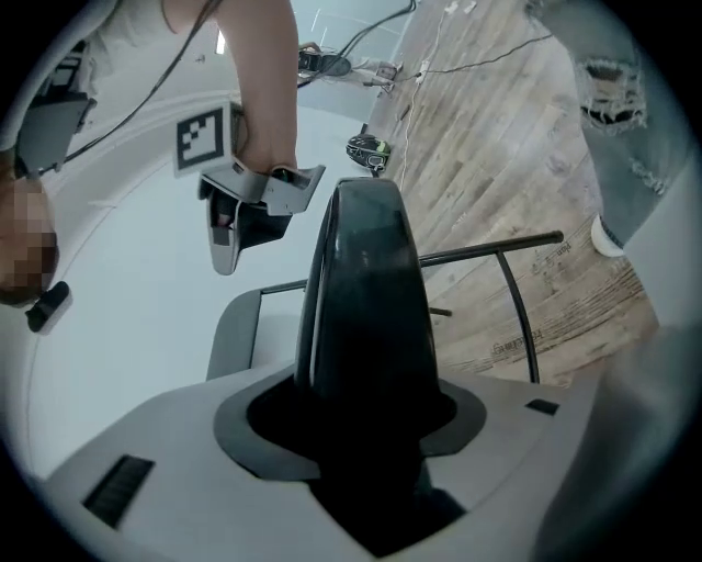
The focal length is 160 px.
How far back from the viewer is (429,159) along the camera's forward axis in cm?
68.2

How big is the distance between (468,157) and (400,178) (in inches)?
23.06

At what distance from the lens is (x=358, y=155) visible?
1.238 meters

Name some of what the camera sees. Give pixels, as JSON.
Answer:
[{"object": "thin frame rod", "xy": [516, 298]}]

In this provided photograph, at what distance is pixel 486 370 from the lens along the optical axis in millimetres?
336

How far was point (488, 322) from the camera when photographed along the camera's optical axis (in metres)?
0.367

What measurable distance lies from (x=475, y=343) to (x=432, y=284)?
0.921ft

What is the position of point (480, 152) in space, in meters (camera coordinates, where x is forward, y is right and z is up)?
(0.391, 0.439, 0.433)

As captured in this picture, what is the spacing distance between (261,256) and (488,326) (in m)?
0.861

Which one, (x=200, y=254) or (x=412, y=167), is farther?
(x=412, y=167)

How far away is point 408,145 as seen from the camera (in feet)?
2.946

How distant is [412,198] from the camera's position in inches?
32.36

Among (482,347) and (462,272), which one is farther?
(462,272)

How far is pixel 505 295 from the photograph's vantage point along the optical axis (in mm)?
331

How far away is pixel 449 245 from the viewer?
54.9cm

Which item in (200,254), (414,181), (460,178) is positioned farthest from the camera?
(414,181)

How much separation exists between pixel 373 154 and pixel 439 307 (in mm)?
1326

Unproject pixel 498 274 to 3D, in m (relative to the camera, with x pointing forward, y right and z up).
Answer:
(0.356, 0.391, 0.013)
